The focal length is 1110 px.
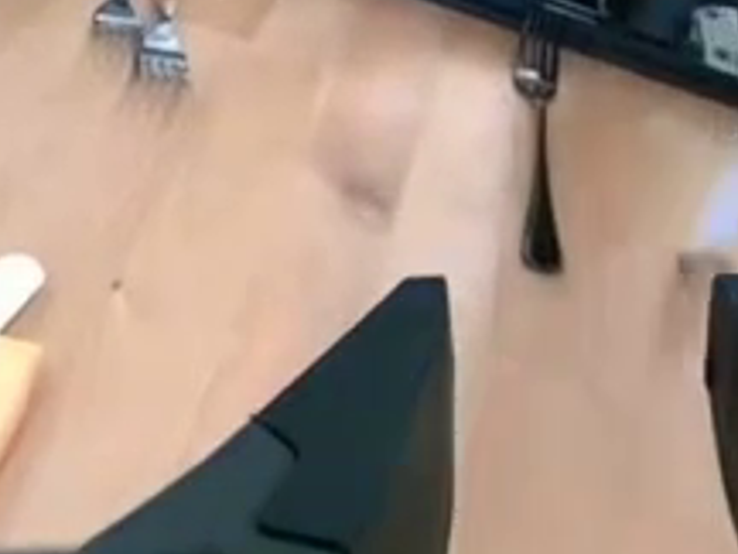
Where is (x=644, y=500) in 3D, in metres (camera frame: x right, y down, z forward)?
(0.098, 0.078, 0.398)

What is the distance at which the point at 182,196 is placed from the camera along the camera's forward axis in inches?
17.70

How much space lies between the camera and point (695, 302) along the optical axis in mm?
489

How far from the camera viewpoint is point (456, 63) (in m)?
0.59

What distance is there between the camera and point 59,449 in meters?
0.35

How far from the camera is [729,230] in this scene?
0.54 m

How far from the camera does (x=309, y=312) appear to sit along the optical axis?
0.42m

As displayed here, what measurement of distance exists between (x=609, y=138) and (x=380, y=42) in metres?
0.13

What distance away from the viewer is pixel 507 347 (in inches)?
17.20

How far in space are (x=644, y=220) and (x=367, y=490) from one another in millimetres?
479

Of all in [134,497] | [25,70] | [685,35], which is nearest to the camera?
[134,497]

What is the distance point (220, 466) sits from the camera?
2.78 inches

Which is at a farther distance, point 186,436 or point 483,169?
point 483,169

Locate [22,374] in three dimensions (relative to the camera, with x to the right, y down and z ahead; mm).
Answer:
(-107, 29, 363)

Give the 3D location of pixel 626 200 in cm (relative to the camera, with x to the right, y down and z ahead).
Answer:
(12.6, -3.8, 53.4)

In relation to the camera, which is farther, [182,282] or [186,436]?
[182,282]

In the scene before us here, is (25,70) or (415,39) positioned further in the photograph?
(415,39)

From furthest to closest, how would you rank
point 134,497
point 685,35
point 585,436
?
point 685,35
point 585,436
point 134,497

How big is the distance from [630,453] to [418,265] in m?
0.11

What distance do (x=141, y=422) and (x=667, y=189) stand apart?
30.3 cm

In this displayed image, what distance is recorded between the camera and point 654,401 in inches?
17.17

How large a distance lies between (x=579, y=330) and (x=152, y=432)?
0.18 metres

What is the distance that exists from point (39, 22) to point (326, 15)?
0.15m
